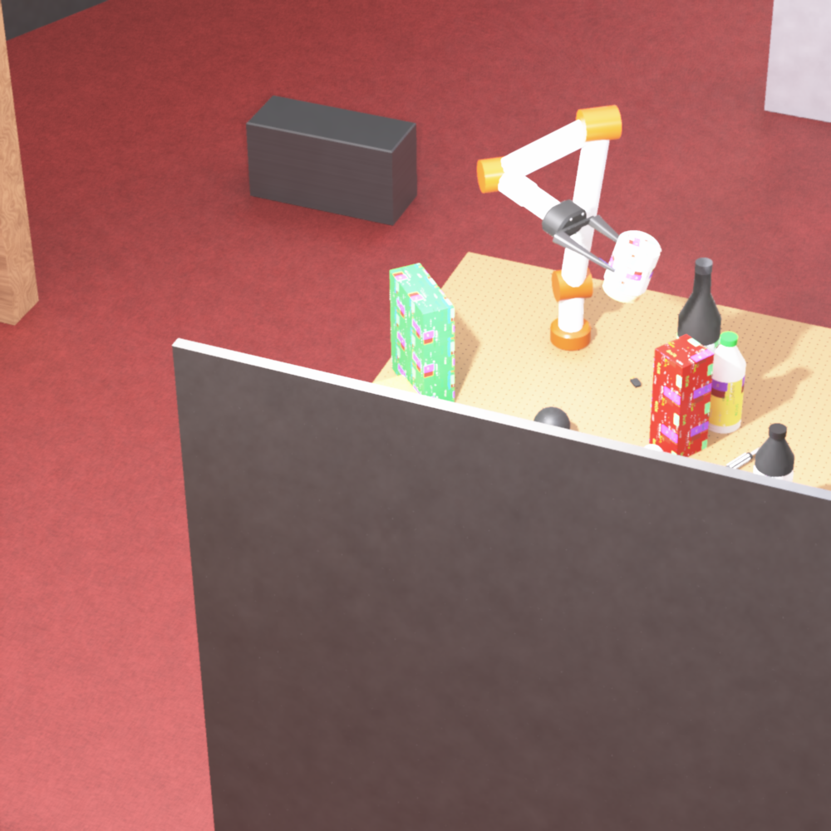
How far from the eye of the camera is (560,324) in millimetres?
4361

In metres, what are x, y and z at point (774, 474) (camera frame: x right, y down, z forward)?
(0.592, 0.098, 3.866)

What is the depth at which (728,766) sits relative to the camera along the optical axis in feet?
11.511

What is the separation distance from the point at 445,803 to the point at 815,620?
0.804 m

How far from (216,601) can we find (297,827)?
0.483 m

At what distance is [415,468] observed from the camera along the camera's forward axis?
3.416 metres

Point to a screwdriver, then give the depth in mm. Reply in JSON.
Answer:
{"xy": [741, 459], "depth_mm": 4071}

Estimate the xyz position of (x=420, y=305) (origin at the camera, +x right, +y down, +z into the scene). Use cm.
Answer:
(0.8, -19.3, 410.6)

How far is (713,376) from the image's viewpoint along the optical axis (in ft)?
13.445

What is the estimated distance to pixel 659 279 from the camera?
6025 millimetres

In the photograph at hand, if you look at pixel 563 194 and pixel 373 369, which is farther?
pixel 563 194

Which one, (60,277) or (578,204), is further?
(60,277)

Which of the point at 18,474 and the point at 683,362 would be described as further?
the point at 18,474

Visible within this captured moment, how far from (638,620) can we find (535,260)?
278.1 cm

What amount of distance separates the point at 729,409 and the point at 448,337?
510 mm

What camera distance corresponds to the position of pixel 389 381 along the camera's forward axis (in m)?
4.231

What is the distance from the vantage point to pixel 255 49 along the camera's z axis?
706.9 cm

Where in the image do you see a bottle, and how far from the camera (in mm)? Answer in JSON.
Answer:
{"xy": [726, 385], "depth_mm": 4096}

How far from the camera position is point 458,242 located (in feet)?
20.276
